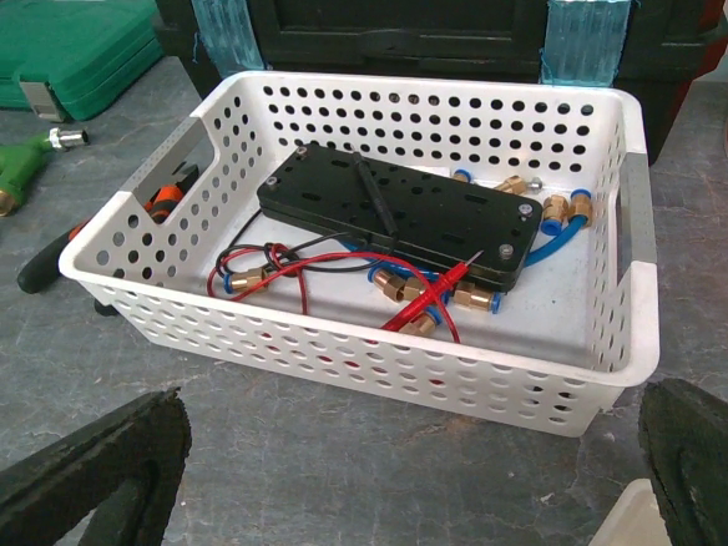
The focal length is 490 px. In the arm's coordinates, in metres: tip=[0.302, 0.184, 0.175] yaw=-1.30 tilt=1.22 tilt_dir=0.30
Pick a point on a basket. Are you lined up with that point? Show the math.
Basket: pixel (374, 359)
Where the gripper would land if it went straight down: below the picture
Gap right in the picture ≈ -0.022 m
Gap up in the picture ≈ 0.077 m
Picture right, in the arm's axes = (cos(yaw), sin(yaw)) = (cos(-1.30), sin(-1.30)) = (0.267, -0.964)
Picture up, in the arm's axes = (-sin(yaw), cos(yaw)) = (0.964, 0.267)
Move = gap right × picture right + gap up × picture up = -0.022 × (0.267, -0.964) + 0.077 × (0.964, 0.267) = (0.068, 0.042) m
Goal = tip + move = (0.302, 0.184) + (0.068, 0.042) = (0.370, 0.226) m
Distance to move = √(0.068² + 0.042²) = 0.080 m
Lined up (within 0.02 m)? 0.080 ≥ 0.02, so no
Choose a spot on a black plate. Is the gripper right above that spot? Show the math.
Black plate: pixel (399, 210)
Where the gripper would land if it went straight down: below the picture
Gap right in the picture ≈ -0.013 m
Gap up in the picture ≈ 0.200 m
Picture right, in the arm's axes = (cos(yaw), sin(yaw)) = (cos(-1.30), sin(-1.30)) = (0.267, -0.964)
Picture up, in the arm's axes = (-sin(yaw), cos(yaw)) = (0.964, 0.267)
Move = gap right × picture right + gap up × picture up = -0.013 × (0.267, -0.964) + 0.200 × (0.964, 0.267) = (0.189, 0.066) m
Goal = tip + move = (0.302, 0.184) + (0.189, 0.066) = (0.491, 0.250) m
Distance to move = √(0.189² + 0.066²) = 0.200 m
Lined up (within 0.02 m)? 0.200 ≥ 0.02, so no
